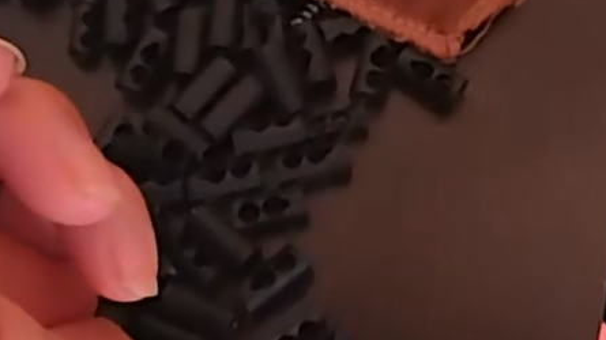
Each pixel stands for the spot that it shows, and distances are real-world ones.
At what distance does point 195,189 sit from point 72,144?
2.70 inches

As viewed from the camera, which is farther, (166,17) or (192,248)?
(166,17)

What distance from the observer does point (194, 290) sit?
20.6cm

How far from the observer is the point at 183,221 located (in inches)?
8.35

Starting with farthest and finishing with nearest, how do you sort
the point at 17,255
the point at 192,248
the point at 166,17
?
the point at 166,17
the point at 192,248
the point at 17,255

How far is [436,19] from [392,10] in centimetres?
1.1

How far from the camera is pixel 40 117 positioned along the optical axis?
0.146 meters

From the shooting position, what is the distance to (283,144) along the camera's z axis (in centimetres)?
21.6

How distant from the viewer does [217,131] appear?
0.217m

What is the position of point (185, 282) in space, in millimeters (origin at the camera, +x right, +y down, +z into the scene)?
(-27, 26, 207)

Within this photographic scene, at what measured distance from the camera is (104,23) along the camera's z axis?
229mm

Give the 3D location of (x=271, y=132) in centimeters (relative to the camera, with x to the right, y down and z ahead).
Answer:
(-0.8, -0.9, 21.6)

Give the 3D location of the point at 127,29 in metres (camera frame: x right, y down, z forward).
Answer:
(-0.045, -0.036, 0.229)

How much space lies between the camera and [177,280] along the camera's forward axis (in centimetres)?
20.7

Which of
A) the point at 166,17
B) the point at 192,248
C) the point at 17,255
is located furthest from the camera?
the point at 166,17

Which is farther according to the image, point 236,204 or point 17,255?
point 236,204

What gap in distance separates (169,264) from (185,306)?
0.43 inches

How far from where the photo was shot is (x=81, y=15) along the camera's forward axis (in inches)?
9.15

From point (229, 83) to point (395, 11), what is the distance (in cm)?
4.6

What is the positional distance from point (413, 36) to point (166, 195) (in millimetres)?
73

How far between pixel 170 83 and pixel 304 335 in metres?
0.074

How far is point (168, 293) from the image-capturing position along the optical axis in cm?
20.6

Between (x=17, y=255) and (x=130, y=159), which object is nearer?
(x=17, y=255)
